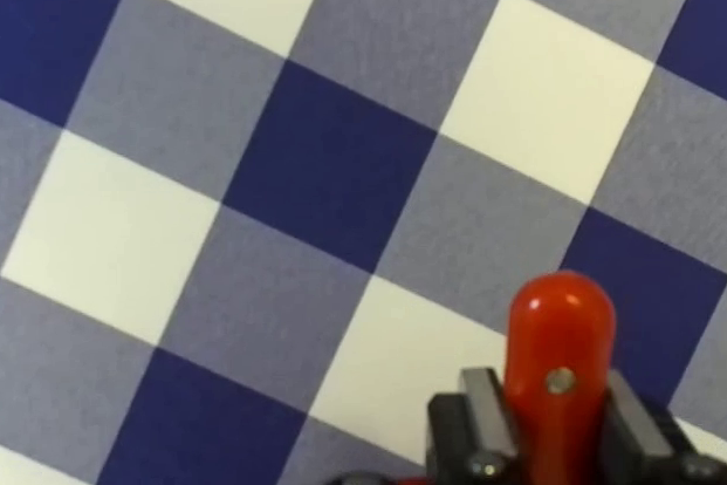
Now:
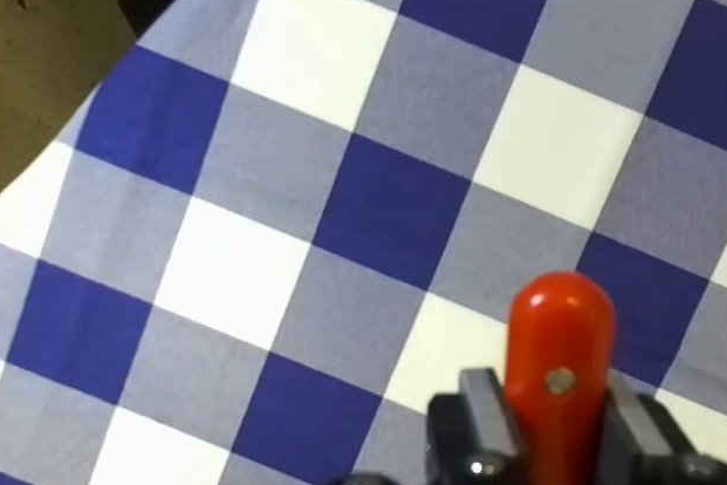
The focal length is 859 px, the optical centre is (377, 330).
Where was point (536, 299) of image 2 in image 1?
moved
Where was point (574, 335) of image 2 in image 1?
moved
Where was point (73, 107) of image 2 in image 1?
out of view
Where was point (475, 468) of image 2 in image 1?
on the gripper
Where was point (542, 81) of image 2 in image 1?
out of view
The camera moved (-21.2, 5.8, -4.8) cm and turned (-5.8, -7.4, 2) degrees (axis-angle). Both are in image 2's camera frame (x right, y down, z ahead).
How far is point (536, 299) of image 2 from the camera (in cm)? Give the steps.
Same point in image 1: it moved, so can't triangulate
Estimated depth ≈ 15.2 cm
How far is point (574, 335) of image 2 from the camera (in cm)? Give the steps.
Same point in image 1: it moved, so can't triangulate
Estimated depth ≈ 15.1 cm
